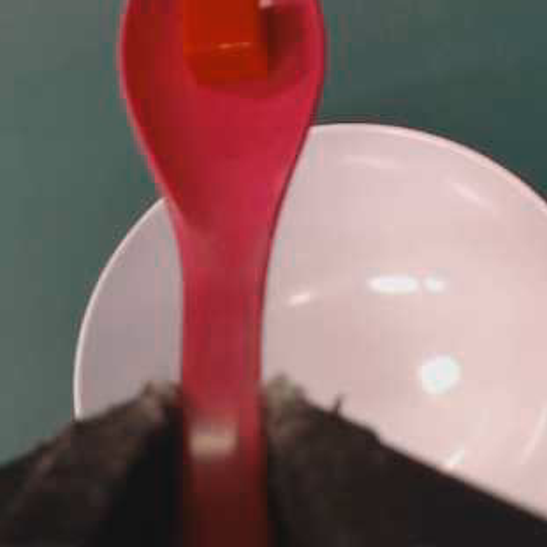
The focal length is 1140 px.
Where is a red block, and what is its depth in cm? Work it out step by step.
Location: (222, 27)
Opposite edges: (181, 34), (265, 28)
Size in pixels = sqrt((265 - 181)^2 + (34 - 28)^2) = 84 px
Real size ≈ 1.2 cm
Depth = focal length * real size / size in pixels = 1140 * 1.2 / 84 = 16.3 cm
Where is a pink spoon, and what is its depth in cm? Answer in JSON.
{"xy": [222, 264], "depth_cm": 16.4}
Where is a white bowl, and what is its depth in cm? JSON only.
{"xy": [452, 328], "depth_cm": 36.6}
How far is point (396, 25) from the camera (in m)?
0.43
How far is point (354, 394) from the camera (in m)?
0.37
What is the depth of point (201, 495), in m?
0.16
